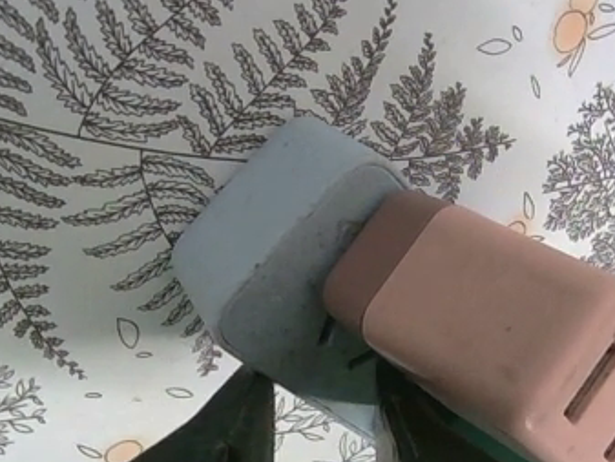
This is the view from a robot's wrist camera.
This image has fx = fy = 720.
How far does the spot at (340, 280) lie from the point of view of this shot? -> 119 mm.
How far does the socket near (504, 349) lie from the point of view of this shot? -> 95 mm.
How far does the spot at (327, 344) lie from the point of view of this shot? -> 130 mm.
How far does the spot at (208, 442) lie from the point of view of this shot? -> 95 mm.
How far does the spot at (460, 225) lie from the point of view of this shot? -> 109 mm.
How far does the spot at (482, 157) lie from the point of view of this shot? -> 172 mm.
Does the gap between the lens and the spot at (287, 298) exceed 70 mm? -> Yep
